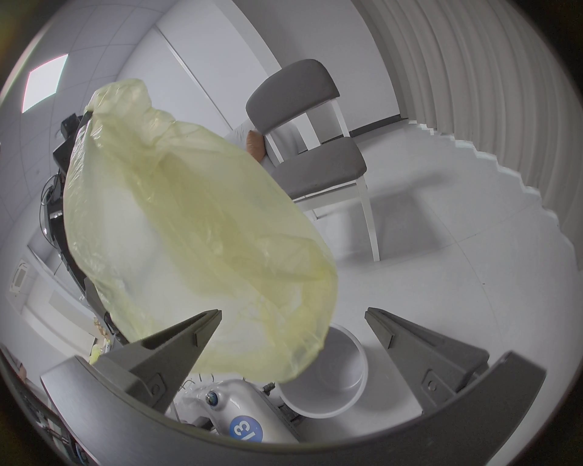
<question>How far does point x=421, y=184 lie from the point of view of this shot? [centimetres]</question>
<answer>73.9 centimetres</answer>
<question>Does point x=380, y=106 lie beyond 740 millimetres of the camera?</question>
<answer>Yes</answer>
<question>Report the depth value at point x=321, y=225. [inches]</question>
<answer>37.6 inches</answer>
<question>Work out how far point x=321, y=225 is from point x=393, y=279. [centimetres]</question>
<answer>52.7 centimetres</answer>
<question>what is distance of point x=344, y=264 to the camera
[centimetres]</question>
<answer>70.0 centimetres</answer>
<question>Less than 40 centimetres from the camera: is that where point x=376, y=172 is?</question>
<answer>No</answer>
